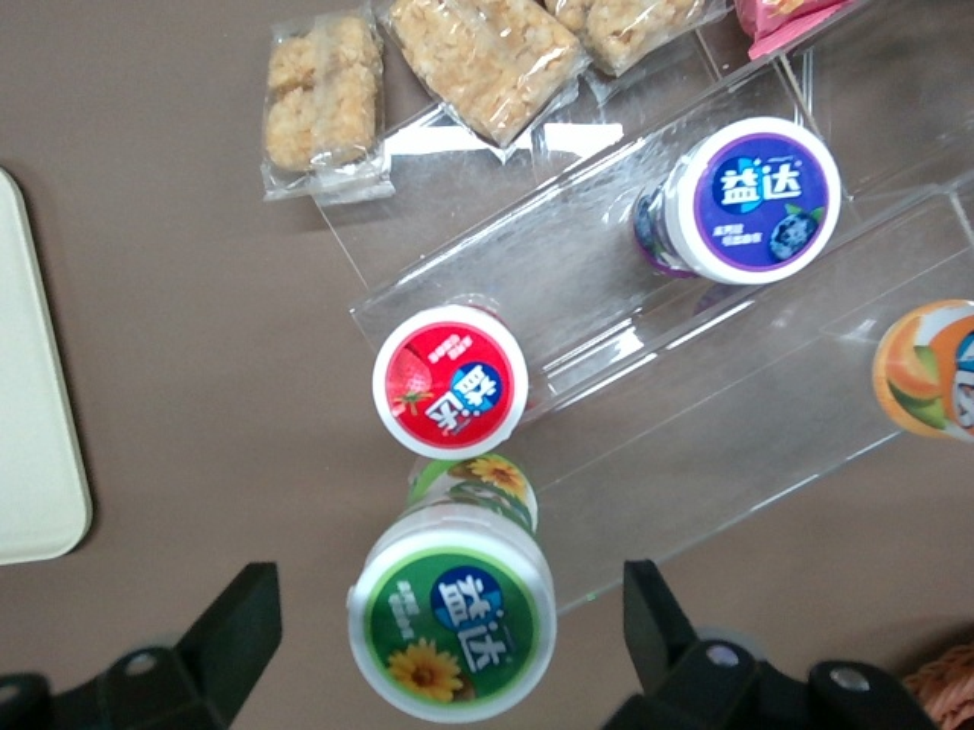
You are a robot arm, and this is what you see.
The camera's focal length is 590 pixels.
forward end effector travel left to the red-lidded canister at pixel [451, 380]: 54 mm
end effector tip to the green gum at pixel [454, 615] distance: 12 mm
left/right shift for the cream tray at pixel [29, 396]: left 297 mm
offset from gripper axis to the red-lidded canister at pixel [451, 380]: left 5 mm, up 42 mm
